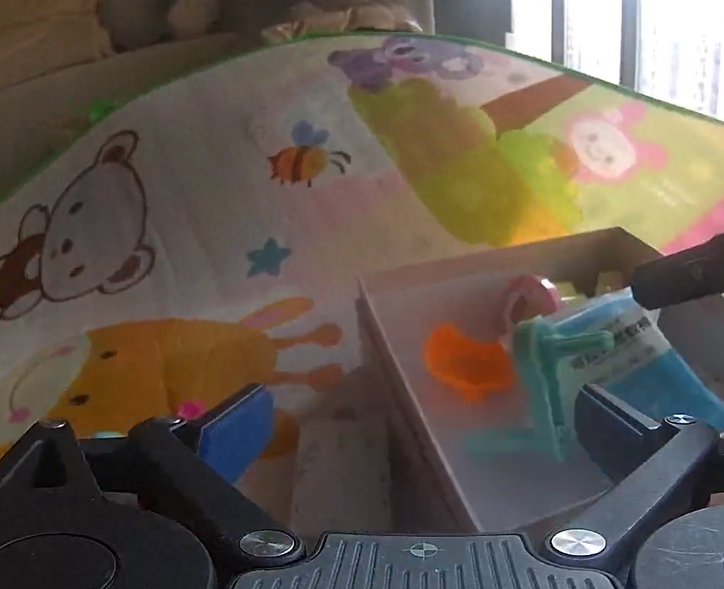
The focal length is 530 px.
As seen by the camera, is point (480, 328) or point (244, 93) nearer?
point (480, 328)

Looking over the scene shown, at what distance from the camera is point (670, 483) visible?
7.1 centimetres

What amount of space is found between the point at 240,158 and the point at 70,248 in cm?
24.3

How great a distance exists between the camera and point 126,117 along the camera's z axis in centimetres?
59.1

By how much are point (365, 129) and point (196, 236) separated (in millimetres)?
205

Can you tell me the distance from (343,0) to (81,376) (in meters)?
0.678

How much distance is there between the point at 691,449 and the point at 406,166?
0.439m

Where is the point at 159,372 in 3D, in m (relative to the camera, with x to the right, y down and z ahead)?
(-0.149, 0.058, 0.364)

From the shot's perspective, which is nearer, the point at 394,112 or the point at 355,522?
the point at 355,522

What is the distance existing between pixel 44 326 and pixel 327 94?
0.387 m

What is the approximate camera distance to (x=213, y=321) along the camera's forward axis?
42.9 centimetres

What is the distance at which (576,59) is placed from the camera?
290.2cm

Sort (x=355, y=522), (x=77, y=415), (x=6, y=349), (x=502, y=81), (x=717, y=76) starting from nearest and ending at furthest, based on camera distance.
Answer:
(x=355, y=522), (x=77, y=415), (x=6, y=349), (x=502, y=81), (x=717, y=76)

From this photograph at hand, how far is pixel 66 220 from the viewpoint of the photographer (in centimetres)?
57.6

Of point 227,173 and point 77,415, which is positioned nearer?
point 77,415

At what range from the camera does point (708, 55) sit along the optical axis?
73.73 inches

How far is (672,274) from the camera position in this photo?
14.5cm

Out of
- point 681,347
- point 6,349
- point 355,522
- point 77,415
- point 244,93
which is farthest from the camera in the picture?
point 244,93

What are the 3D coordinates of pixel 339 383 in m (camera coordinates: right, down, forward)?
(-0.015, 0.057, 0.335)

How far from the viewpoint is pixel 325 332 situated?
1.273 ft

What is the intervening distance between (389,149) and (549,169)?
0.511 ft

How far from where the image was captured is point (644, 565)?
5.4 cm

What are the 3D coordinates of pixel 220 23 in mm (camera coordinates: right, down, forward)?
(-364, -651, 1137)
